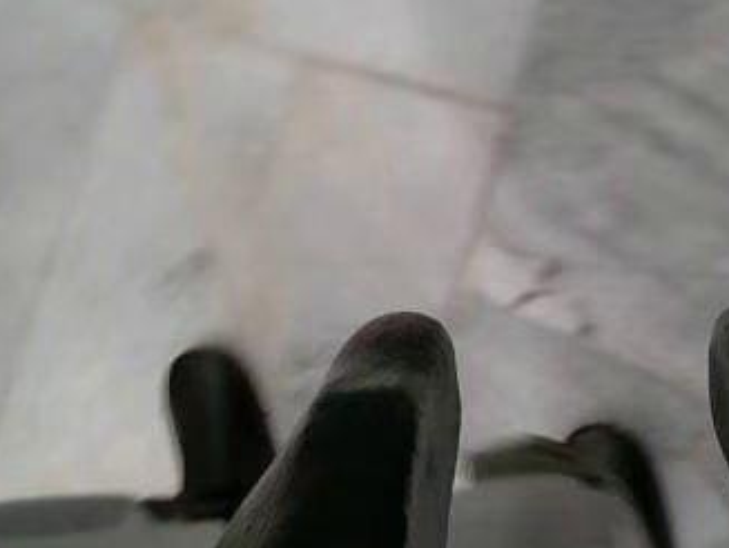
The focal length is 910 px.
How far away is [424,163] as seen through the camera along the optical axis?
2.167ft

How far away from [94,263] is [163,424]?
138mm

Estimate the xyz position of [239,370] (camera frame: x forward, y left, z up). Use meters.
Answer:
(0.687, 0.091, -0.073)

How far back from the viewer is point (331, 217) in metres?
0.678

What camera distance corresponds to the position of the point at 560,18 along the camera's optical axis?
25.12 inches

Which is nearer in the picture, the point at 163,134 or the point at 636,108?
the point at 636,108

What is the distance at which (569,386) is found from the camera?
0.617m

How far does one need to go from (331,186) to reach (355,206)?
2.5 centimetres

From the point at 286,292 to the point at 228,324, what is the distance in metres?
0.051

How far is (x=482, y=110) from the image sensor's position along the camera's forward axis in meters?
0.650

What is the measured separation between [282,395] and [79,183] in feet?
0.789

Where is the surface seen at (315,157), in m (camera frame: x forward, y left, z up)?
(0.685, 0.036, 0.087)

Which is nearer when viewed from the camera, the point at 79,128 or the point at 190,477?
the point at 190,477

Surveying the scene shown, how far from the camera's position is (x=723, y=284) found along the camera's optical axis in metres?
0.590

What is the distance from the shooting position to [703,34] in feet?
1.990

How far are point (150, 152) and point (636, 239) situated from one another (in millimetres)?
381

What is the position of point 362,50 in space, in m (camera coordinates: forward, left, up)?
(0.681, 0.001, 0.168)

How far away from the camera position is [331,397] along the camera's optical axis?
0.252ft

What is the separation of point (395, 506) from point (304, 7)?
67.3cm

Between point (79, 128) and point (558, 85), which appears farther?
point (79, 128)

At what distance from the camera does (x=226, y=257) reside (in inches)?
27.57
